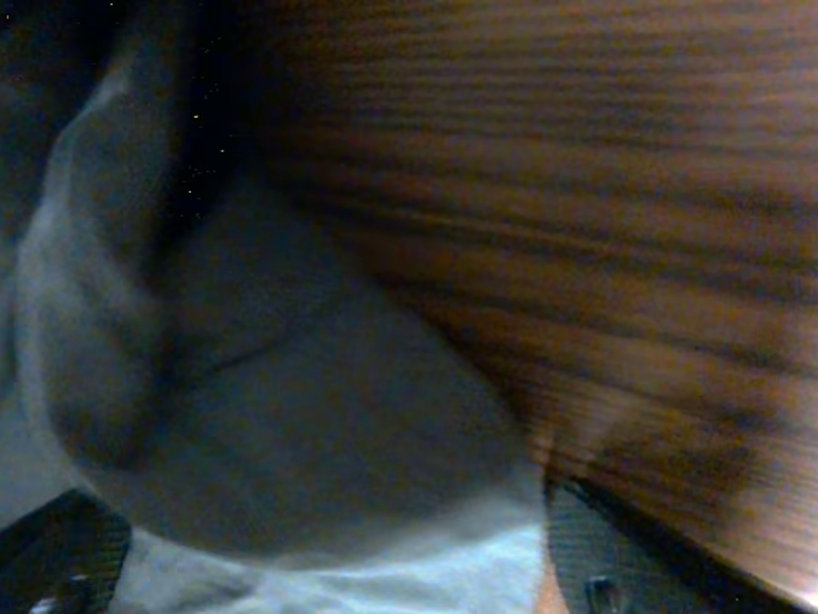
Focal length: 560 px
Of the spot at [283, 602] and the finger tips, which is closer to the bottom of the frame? The spot at [283, 602].
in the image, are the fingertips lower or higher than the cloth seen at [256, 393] Lower.
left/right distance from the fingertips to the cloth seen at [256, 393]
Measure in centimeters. Left by 1.4 cm.
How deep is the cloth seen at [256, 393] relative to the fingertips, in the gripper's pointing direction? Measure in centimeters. 1.2 cm.
